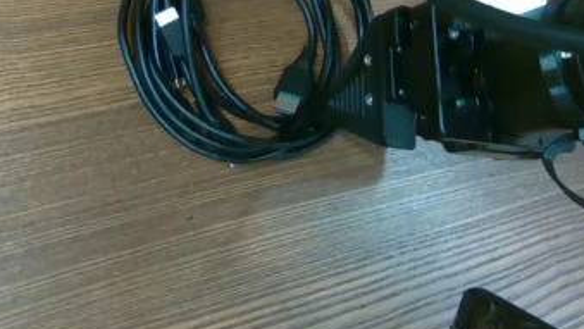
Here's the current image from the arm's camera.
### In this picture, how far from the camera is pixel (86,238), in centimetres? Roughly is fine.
29 centimetres

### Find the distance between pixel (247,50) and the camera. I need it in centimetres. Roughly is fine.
35 centimetres

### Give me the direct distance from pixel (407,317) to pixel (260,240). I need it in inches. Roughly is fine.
4 inches

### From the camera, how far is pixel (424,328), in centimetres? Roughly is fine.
37 centimetres

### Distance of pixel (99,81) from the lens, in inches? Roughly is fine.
12 inches

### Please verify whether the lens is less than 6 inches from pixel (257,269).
No

